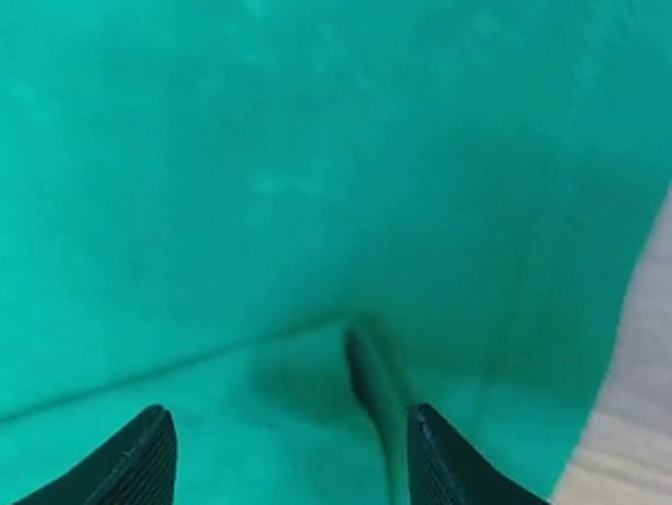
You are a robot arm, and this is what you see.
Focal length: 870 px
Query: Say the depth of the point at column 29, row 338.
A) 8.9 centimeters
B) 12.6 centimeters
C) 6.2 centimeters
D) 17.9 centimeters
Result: D
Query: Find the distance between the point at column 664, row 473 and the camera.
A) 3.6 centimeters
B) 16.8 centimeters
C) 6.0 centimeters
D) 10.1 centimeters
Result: B
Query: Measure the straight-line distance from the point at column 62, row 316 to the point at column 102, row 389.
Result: 1.9 centimeters
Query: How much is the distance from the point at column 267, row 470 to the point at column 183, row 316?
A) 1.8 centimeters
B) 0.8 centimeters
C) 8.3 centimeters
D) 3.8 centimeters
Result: D
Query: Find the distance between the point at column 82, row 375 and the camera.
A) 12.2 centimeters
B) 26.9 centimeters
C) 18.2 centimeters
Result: C
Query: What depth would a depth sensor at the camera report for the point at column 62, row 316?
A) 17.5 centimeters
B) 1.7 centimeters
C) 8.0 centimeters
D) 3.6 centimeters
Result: A
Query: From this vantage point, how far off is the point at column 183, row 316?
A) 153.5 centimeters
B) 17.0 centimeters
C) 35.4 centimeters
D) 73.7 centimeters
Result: B
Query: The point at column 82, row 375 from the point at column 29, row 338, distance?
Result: 1.3 centimeters
